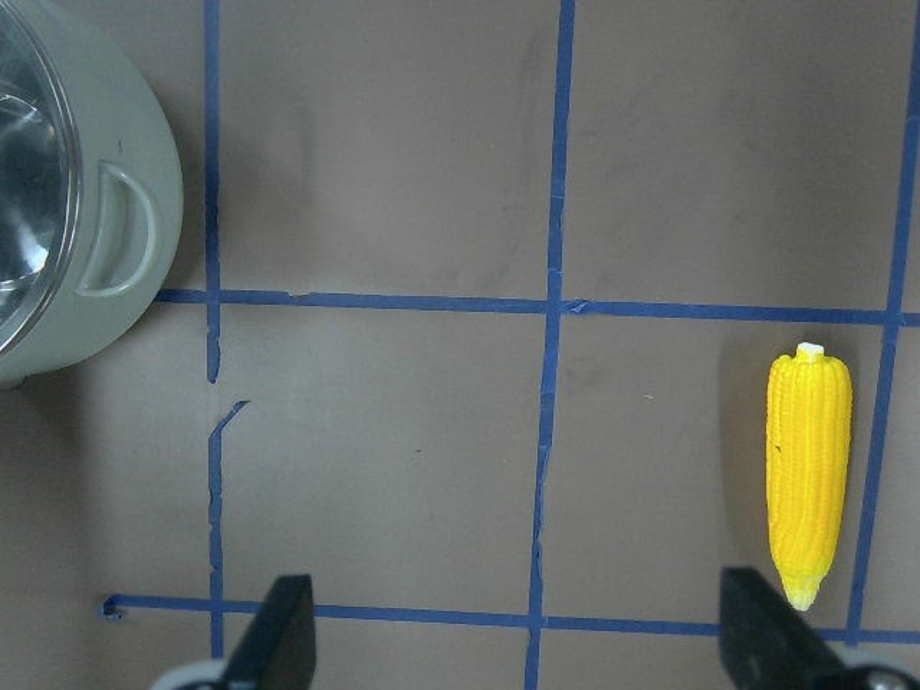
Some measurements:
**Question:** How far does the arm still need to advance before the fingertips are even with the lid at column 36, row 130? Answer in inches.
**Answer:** The lid at column 36, row 130 is 10.8 inches ahead.

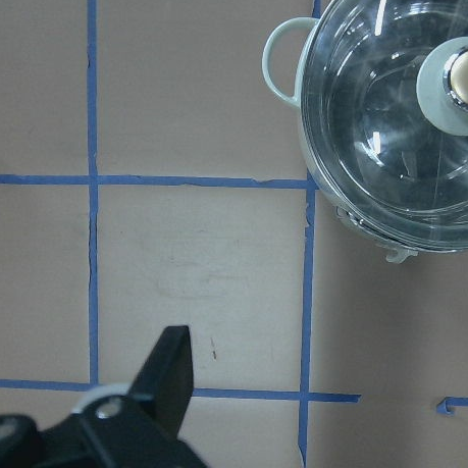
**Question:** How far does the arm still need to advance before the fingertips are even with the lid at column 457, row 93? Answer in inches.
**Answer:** The lid at column 457, row 93 is 6.9 inches ahead.

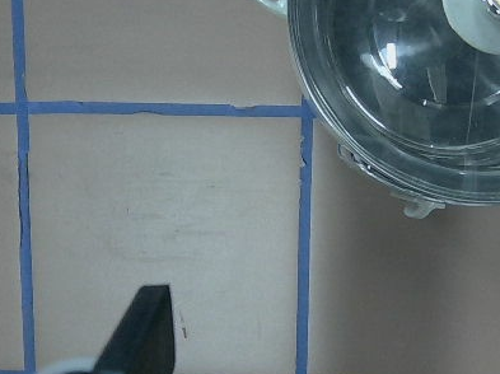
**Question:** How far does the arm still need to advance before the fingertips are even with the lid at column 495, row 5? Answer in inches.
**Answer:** The lid at column 495, row 5 is 5.9 inches ahead.

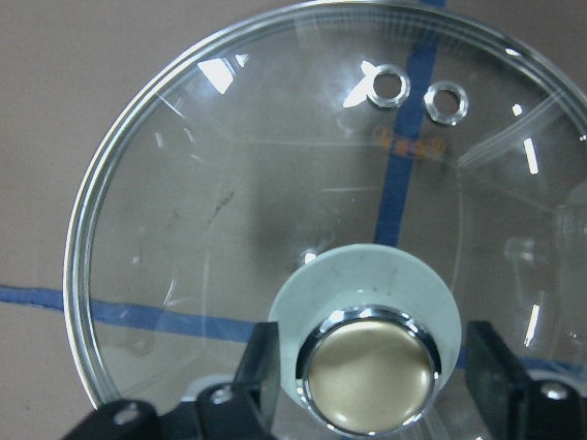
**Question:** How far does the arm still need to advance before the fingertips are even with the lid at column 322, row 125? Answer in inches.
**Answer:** The lid at column 322, row 125 is 2.0 inches ahead.

